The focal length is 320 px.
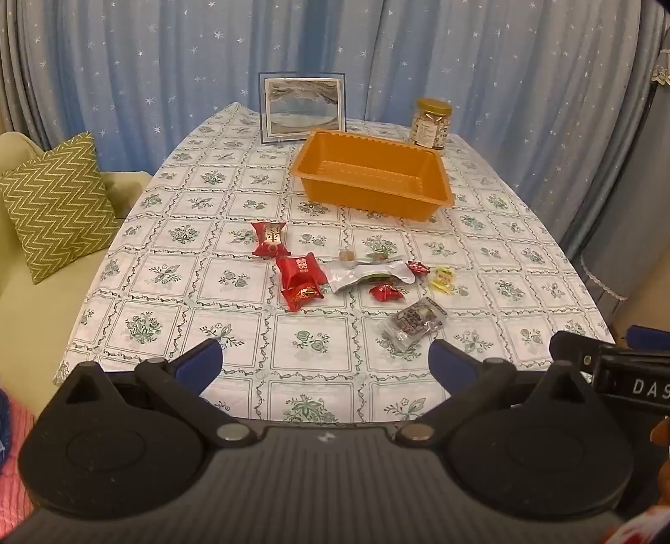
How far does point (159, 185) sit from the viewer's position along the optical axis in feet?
1.744

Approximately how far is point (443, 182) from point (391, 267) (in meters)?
0.223

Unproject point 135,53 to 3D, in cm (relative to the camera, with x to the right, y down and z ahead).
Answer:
(-63.6, -70.0, 67.2)

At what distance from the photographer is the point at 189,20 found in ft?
2.137

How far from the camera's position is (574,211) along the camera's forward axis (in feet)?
3.826

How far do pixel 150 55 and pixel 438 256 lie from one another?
3.331 ft

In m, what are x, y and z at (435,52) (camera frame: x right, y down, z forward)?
(0.324, -0.687, 0.783)

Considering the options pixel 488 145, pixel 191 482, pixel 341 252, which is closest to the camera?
pixel 191 482

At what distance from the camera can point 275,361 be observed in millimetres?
319

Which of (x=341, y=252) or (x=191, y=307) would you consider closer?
(x=191, y=307)

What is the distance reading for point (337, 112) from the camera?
706 mm

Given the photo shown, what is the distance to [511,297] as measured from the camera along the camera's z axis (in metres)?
0.422

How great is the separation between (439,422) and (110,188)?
45.96 inches

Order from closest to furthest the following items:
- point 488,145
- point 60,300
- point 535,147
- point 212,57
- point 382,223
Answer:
point 382,223 < point 60,300 < point 212,57 < point 535,147 < point 488,145

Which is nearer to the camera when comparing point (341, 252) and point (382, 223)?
point (341, 252)

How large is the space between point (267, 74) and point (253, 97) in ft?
0.989

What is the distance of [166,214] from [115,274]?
0.148 m

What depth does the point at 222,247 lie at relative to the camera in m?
0.431

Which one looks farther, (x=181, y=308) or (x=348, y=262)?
(x=348, y=262)

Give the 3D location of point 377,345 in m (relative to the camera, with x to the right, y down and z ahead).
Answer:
(0.048, 0.083, 0.348)

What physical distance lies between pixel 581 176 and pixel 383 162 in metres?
1.125

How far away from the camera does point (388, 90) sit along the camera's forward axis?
892mm

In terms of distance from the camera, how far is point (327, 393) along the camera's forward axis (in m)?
0.301
